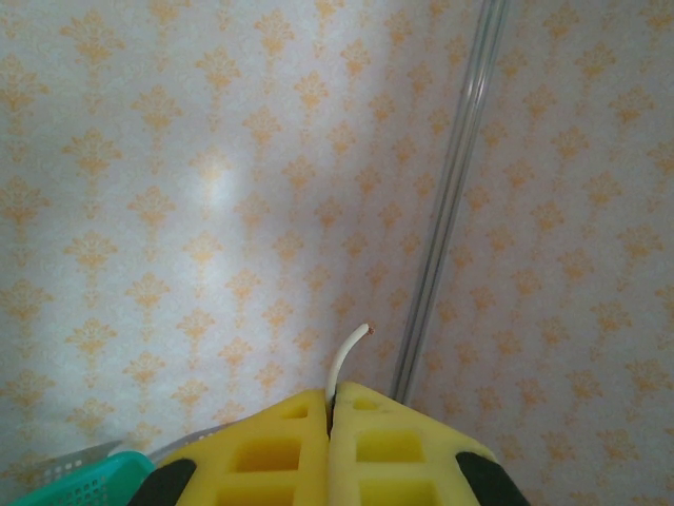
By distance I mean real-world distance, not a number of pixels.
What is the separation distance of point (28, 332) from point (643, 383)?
2.761 ft

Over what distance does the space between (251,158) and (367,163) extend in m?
0.217

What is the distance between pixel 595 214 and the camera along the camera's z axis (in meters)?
0.643

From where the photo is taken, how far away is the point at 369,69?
661 mm

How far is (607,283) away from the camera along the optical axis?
634 millimetres

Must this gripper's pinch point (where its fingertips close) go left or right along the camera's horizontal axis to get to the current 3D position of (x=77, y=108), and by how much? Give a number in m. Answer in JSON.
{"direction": "left", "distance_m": 0.288}

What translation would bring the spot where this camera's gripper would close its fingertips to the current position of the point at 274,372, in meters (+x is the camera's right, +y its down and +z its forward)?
(-0.107, 0.183, 0.668)

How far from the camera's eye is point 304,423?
73mm

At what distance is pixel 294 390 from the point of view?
80.5 cm

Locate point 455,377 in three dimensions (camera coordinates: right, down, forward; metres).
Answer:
(0.259, 0.260, 0.867)

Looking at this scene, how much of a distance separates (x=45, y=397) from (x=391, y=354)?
0.652 meters

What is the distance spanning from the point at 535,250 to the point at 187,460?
0.759 metres

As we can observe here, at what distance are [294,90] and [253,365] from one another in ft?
1.508

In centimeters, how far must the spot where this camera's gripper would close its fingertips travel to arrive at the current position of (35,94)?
51.0

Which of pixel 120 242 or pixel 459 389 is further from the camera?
pixel 459 389

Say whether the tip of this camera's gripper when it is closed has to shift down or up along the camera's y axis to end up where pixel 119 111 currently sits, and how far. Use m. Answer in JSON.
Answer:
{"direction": "up", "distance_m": 0.204}

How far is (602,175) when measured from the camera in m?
0.633

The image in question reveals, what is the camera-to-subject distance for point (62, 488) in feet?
1.746

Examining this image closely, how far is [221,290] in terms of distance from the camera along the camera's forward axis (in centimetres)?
64.2

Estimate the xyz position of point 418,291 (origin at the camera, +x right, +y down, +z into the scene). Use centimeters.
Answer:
(18.9, 8.2, 90.3)

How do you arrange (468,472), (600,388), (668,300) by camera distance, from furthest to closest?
(600,388) > (668,300) > (468,472)

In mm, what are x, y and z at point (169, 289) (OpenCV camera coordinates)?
(-234, 51, 593)

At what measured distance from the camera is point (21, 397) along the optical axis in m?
0.526

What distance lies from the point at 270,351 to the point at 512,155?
56.1 centimetres

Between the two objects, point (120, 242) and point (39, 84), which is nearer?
point (39, 84)

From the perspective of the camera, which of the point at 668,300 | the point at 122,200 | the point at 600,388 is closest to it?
the point at 122,200

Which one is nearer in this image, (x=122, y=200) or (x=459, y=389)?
(x=122, y=200)
